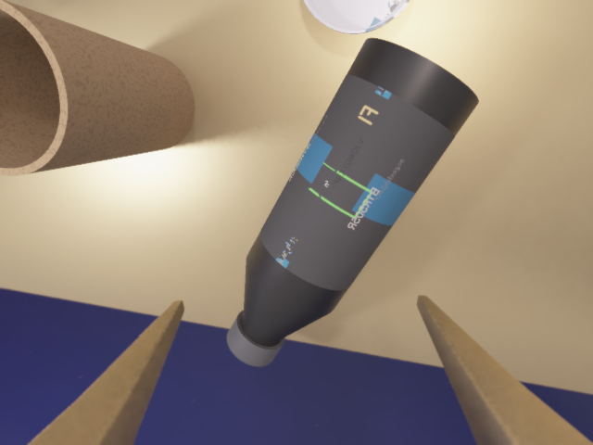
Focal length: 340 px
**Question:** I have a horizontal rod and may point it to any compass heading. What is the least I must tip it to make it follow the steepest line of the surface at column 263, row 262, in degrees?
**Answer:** 40°

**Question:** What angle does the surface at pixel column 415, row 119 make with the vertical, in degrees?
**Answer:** 80°

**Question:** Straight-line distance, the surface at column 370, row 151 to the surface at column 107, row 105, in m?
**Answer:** 0.095 m

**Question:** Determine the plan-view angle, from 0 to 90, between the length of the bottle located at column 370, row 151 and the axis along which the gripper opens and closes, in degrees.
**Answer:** 60°

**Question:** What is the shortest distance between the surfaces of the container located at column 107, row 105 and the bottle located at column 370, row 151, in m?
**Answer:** 0.063 m

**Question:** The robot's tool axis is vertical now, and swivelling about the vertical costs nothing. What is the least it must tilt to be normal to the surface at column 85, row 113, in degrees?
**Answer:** 90°

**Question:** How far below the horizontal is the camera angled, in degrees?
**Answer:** 71°

